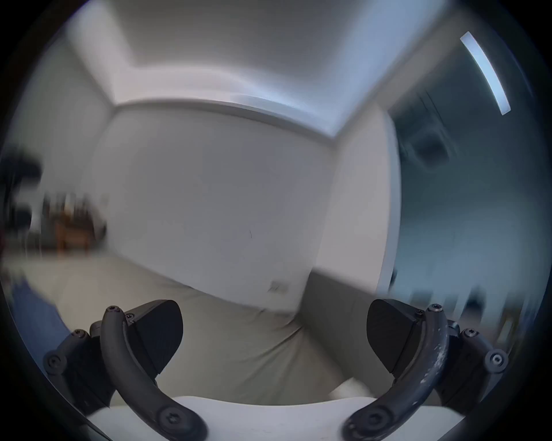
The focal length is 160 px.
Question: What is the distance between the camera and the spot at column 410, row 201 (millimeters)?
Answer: Estimated at 3833 mm.

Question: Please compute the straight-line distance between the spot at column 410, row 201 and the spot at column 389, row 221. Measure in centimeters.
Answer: Somewhere around 462.5 cm.

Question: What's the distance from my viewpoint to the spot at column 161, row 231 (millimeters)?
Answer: About 1311 mm from the camera.

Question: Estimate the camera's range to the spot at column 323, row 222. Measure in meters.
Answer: Maybe 1.604 m.

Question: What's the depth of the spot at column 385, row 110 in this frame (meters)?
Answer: About 0.997 m from the camera.

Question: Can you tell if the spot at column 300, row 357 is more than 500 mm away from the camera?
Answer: Yes

